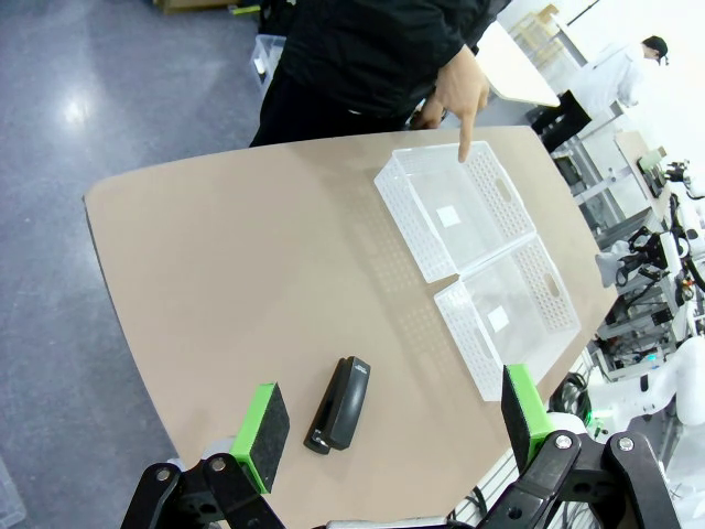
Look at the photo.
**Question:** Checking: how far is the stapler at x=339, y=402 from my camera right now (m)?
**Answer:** roughly 0.426 m

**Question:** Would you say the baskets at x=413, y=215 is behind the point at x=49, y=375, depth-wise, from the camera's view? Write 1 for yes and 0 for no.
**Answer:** 0

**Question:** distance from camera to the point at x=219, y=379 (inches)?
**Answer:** roughly 16.3 in

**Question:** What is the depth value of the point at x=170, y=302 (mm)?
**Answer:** roughly 414 mm

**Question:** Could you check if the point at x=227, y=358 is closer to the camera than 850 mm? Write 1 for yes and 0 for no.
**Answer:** 1

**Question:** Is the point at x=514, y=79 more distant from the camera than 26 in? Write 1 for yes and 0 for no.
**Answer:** 1

